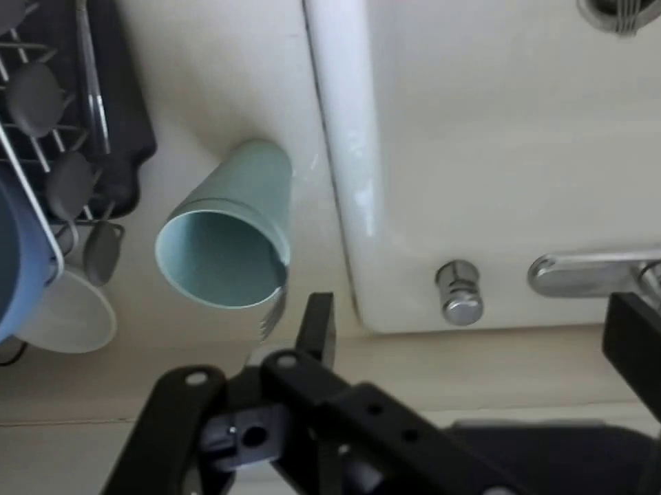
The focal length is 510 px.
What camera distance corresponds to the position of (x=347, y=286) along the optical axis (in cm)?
55.3

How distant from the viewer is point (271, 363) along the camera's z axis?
0.376 feet

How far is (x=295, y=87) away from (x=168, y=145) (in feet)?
0.423

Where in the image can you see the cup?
(235, 227)

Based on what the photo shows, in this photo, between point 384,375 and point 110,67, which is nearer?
point 110,67

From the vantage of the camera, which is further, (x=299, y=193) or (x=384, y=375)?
(x=384, y=375)

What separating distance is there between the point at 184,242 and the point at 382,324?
10.37 inches

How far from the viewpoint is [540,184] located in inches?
18.15

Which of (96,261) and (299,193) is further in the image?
(299,193)

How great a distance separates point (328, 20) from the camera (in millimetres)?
382

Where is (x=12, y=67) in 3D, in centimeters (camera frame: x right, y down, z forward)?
(-23.0, -13.1, 39.3)

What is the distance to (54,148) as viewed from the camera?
1.389ft

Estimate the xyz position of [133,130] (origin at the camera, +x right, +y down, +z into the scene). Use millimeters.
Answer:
(-165, -99, 446)

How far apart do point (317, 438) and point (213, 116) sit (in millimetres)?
393

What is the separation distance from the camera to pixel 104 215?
473 mm

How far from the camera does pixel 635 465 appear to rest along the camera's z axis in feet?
0.264

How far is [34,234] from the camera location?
37.2 centimetres

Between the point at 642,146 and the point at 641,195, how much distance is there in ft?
0.161
